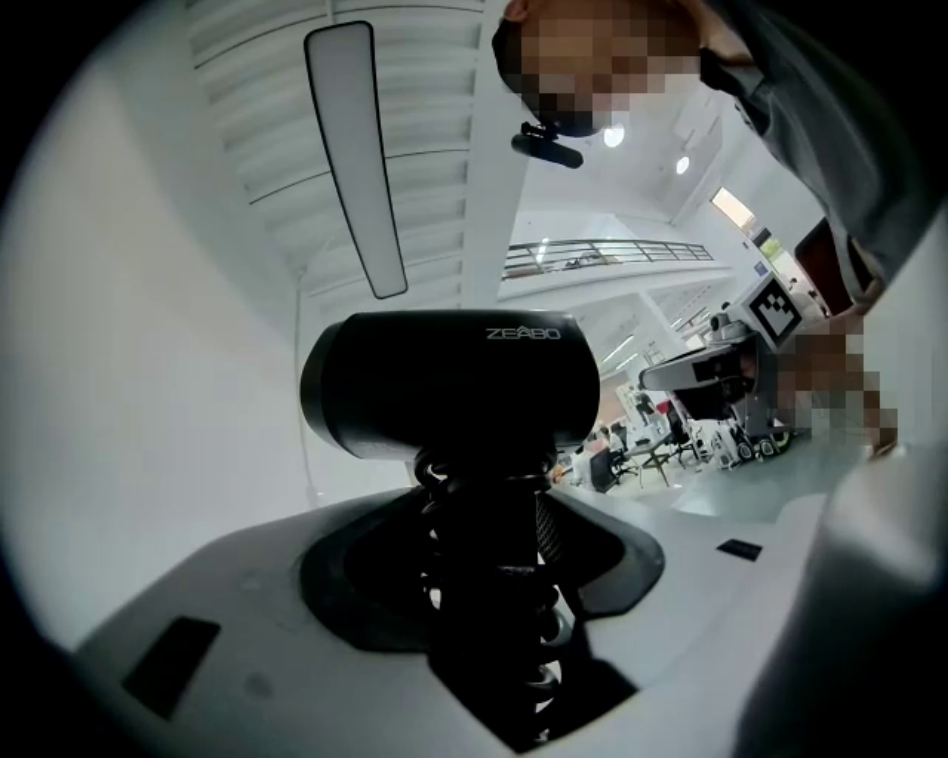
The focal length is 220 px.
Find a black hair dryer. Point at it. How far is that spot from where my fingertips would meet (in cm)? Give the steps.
Where the fingertips would meet: pixel (490, 481), depth ≈ 11.0 cm
Black hair dryer: pixel (452, 390), depth ≈ 9.6 cm
Forward = object depth − fingertip depth = 9.6 − 11.0 = -1.4 cm
Right of the fingertips ≈ -1.8 cm
Down from the fingertips ≈ -4.8 cm
Distance = √(forward² + right² + down²) = √((-1.4)² + (-1.8)² + (-4.8)²) = 5.3 cm
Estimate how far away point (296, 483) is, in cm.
60.3
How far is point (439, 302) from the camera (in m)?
1.77
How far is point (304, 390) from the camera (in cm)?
10.1
